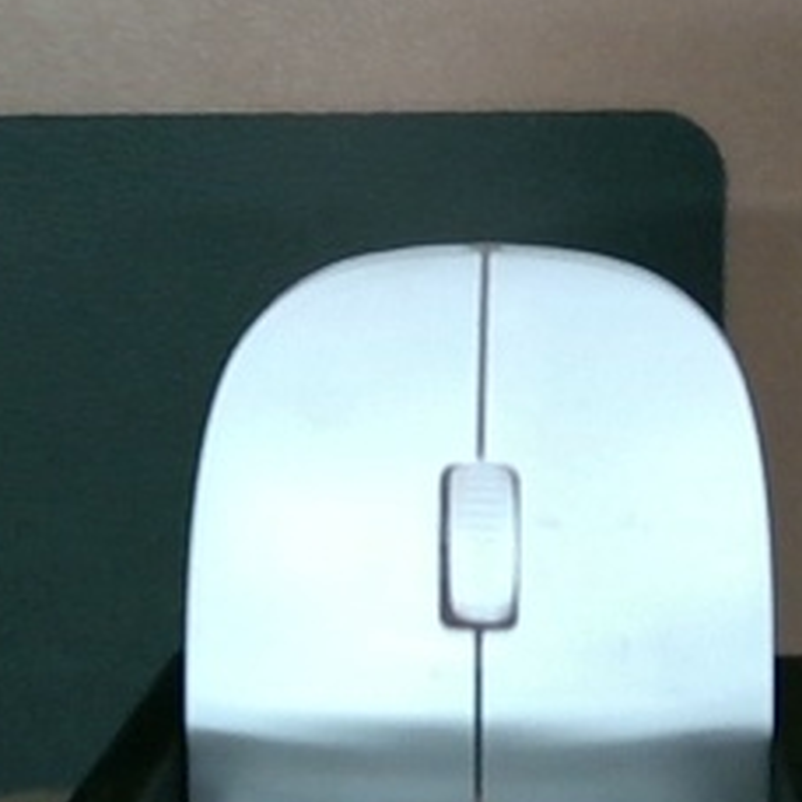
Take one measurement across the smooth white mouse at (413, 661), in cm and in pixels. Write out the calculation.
Physical span ≈ 5.7 cm
Edge pixels: (187, 661), (772, 661)
Span in pixels = 772 - 187 = 585 px
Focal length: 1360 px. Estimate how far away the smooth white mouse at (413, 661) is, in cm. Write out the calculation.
Depth = focal length × physical span / span in pixels = 1360 × 5.7 / 585 = 13.3 cm
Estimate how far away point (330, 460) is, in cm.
13.1
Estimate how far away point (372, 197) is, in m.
0.211
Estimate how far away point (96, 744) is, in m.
0.228
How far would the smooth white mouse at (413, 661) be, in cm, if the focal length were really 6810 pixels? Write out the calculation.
Depth = focal length × physical span / span in pixels = 6810 × 5.7 / 585 = 66.4 cm
